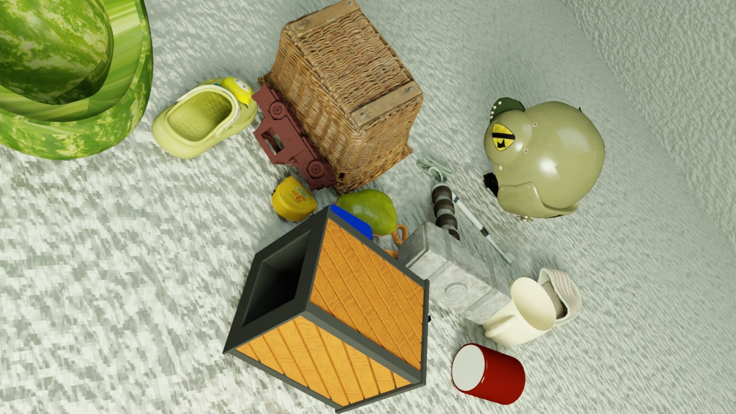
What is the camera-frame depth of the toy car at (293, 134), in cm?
77.9
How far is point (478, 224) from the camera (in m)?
1.05
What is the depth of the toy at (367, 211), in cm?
83.9
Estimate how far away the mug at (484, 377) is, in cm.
80.2
